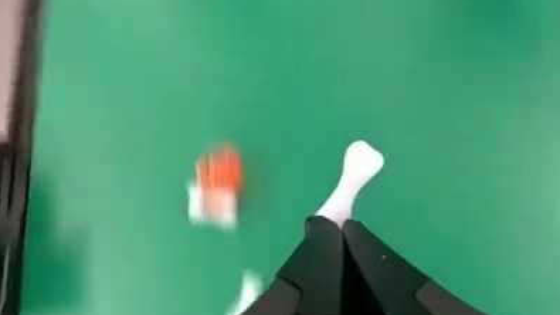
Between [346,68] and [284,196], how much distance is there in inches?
2.68

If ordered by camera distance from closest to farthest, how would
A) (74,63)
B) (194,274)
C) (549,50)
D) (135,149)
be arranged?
1. (549,50)
2. (194,274)
3. (135,149)
4. (74,63)

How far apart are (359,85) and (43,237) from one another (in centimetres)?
19.1

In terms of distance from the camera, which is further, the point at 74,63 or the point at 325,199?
the point at 74,63

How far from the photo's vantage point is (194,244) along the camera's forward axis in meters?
0.22

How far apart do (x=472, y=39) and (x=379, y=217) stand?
0.09m

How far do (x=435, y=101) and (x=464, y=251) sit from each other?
0.07 metres

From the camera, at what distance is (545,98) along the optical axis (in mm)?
183

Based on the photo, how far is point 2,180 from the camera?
0.27 metres

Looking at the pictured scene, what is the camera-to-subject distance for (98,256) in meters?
0.24

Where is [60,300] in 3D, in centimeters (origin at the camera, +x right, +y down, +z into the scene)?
(-11.4, 7.4, 24.2)

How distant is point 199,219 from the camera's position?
226mm

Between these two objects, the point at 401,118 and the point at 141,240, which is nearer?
the point at 401,118

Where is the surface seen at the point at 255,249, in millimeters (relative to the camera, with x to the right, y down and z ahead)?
(-11, 42, 211)

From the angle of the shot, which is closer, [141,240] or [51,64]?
[141,240]

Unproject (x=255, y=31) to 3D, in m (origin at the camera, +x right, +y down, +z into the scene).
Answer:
(-0.013, -0.067, 0.248)

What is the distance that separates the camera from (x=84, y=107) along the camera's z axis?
277 mm

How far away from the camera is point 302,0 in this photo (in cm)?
24.2

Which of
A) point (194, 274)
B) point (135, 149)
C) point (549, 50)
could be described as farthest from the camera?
point (135, 149)

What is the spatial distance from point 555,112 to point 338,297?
0.16 metres

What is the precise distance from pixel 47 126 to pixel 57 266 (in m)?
0.09

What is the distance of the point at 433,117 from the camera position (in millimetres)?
198

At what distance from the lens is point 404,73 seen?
21.0 cm
